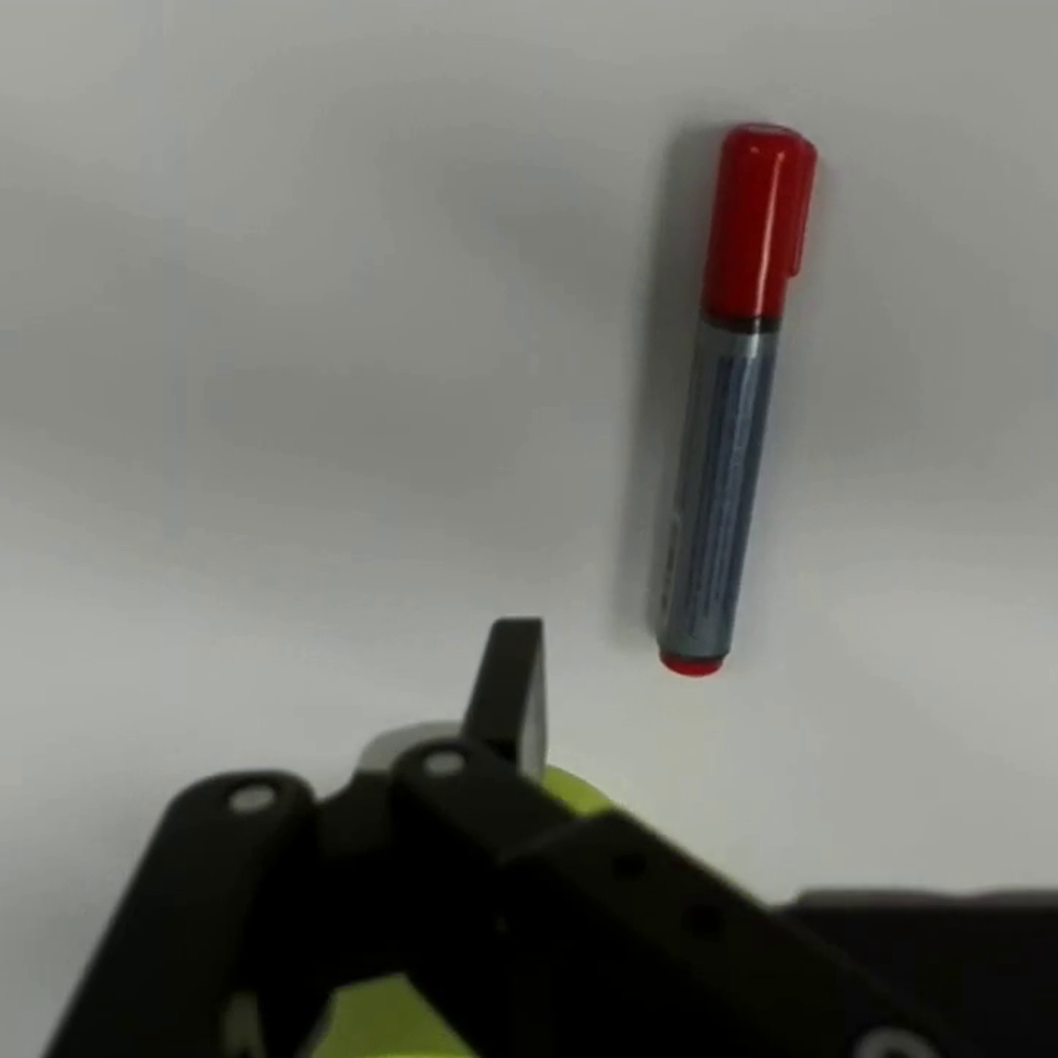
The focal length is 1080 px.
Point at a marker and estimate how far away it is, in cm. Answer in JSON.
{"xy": [767, 156], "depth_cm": 21.3}
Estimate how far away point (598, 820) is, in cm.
9.8
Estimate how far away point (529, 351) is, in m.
0.249
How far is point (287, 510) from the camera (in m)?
0.272
